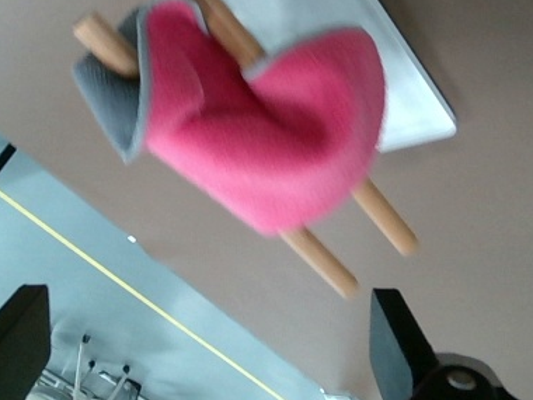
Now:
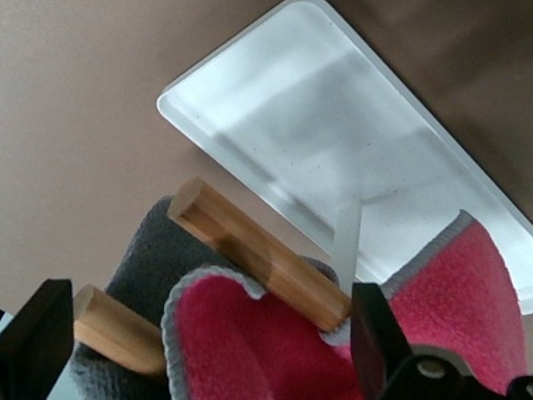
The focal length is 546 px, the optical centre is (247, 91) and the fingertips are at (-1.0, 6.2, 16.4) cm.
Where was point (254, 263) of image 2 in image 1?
[201, 4]
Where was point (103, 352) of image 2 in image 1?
[98, 54]
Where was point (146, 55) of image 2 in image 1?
out of view
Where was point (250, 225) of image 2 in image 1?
out of view
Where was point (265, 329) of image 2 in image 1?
[205, 55]
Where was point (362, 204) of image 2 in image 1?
[296, 36]
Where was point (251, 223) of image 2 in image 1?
out of view
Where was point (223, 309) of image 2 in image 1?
[177, 26]
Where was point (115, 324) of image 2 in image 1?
[107, 35]
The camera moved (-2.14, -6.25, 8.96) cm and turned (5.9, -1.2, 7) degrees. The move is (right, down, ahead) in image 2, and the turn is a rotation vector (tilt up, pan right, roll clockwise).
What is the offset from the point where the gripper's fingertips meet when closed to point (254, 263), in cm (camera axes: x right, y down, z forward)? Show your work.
Match in image 1: (201, 4)
Lens distortion: small
With the camera's turn undone = (201, 4) rotated by (-5.9, 1.2, -7) degrees = (206, 66)
Disparity in y = 66 - 263 = -197 px
Pixels from centre = 66 - 91 = -25 px
Depth = (focal length · move down - pixels from centre · move ahead) / disparity = (546 · (-6.25) - (-25) · 8.96) / (-197) = (-3412.5 - (-224)) / (-197) = -3188.5 / (-197) = 16.2 cm
Right of the camera = (x - centre x) · depth / focal length = (254 - 247) · 16.2 / 546 = 0.2 cm
Down from the camera = (y - centre y) · depth / focal length = (263 - 91) · 16.2 / 546 = 5.1 cm
Offset = (right, down, depth) - fingertips = (0.2, 5.1, 16.2) - (-1.0, 6.2, 16.4) = (1.2, -1.1, -0.2) cm
Between the fingers? maybe
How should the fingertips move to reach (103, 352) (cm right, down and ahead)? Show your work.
Match in image 1: (98, 54)
Lens distortion: small
With the camera's turn undone = (98, 54) rotated by (-5.9, 1.2, -7) degrees = (110, 128)
Disparity in y = 128 - 352 = -224 px
Pixels from centre = 128 - 91 = 37 px
Depth = (focal length · move down - pixels from centre · move ahead) / disparity = (546 · (-6.25) - 37 · 8.96) / (-224) = (-3412.5 - 331.52) / (-224) = -3744.02 / (-224) = 16.7 cm
Right of the camera ≈ -4.5 cm
Down from the camera ≈ 8.1 cm
Offset = (right, down, depth) - fingertips = (-4.5, 8.1, 16.7) - (-1.0, 6.2, 16.4) = (-3.5, 1.9, 0.3) cm
Between the fingers? maybe
